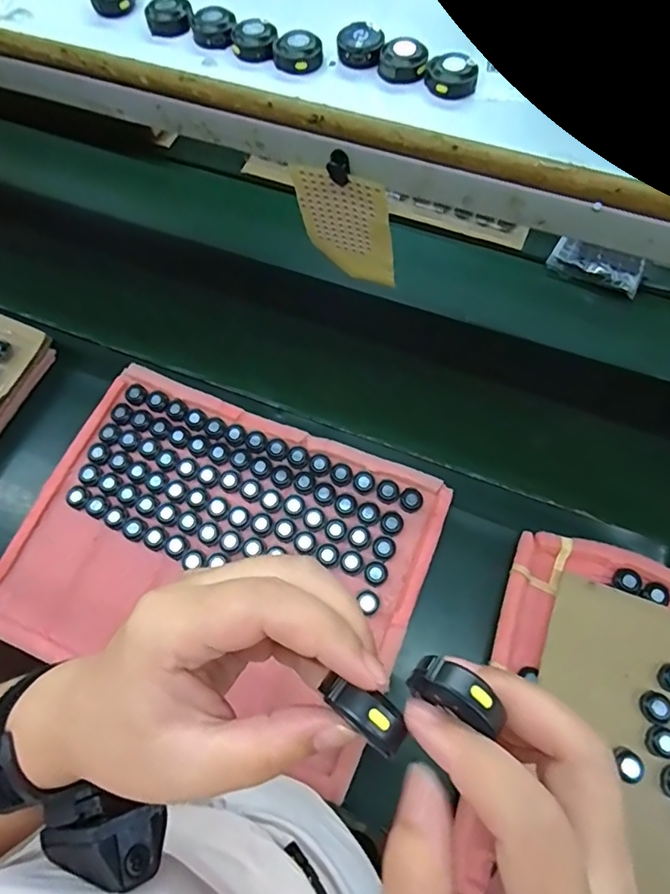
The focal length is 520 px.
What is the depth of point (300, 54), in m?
0.325
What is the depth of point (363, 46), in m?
0.324
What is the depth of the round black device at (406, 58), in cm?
32.5
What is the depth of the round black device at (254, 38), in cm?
33.7
